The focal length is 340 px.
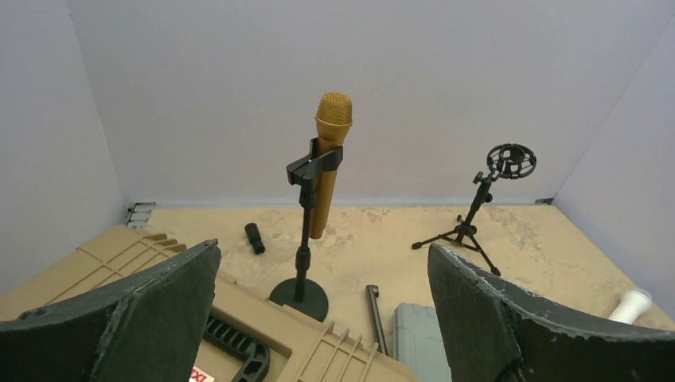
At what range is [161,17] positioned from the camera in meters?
0.577

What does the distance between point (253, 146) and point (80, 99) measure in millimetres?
315

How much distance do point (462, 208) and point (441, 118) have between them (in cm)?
28.0

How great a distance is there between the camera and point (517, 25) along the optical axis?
69.4 centimetres

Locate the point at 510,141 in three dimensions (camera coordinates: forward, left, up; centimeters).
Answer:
(88.1, -43.5, 13.7)

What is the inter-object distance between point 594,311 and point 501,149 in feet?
1.290

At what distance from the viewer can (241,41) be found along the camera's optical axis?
24.58 inches

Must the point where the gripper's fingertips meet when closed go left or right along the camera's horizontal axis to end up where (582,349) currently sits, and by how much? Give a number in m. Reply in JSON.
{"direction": "right", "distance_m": 0.048}

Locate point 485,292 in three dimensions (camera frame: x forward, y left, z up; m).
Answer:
(0.092, -0.039, -0.027)

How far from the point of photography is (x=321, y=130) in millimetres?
441

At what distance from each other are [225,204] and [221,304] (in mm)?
493

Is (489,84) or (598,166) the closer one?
(489,84)

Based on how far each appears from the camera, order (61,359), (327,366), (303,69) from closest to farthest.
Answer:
(61,359) < (327,366) < (303,69)

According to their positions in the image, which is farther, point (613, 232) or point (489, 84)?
point (613, 232)

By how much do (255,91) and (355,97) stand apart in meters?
0.208

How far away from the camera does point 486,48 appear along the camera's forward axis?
2.342 feet

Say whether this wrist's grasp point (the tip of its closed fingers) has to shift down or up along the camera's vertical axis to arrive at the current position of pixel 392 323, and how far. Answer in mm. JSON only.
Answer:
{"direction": "down", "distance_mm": 213}

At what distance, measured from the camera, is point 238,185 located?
31.98 inches

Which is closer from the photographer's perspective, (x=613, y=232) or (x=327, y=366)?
(x=327, y=366)

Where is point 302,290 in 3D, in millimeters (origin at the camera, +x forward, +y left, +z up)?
(596, 71, -167)

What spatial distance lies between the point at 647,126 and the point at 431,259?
966 mm

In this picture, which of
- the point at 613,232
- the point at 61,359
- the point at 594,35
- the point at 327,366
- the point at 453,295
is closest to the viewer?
the point at 61,359

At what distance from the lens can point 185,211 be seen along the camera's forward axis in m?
0.781

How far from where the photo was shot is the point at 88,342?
68mm

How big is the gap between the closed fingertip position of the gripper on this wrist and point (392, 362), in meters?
0.261

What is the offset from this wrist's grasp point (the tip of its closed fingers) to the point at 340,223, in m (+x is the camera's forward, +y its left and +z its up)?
(0.677, -0.002, -0.046)

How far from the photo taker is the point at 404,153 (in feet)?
2.771
